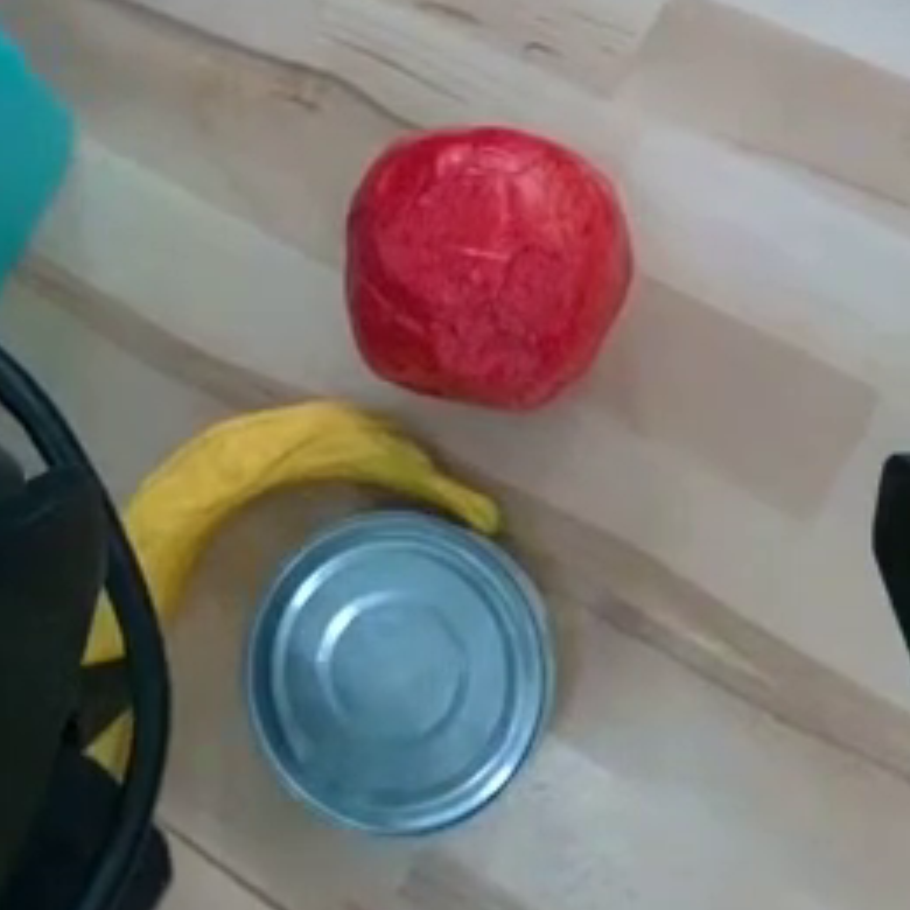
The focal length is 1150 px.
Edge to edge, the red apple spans 0.075 m.
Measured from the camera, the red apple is 0.279 m away.
